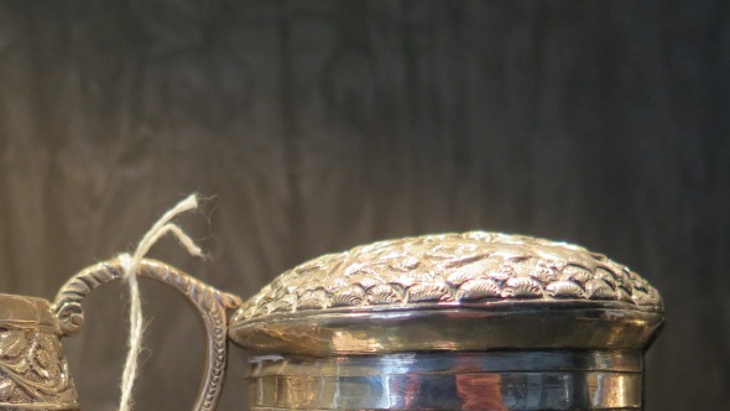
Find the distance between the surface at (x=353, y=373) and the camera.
Looks like 0.240 m.
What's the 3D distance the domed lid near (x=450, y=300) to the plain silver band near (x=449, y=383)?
0.013 m or so.
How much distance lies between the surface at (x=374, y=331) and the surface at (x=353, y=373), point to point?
It comes to 0.009 m.
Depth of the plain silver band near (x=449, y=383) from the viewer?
About 0.234 m.
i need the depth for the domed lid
Approximately 0.230 m.
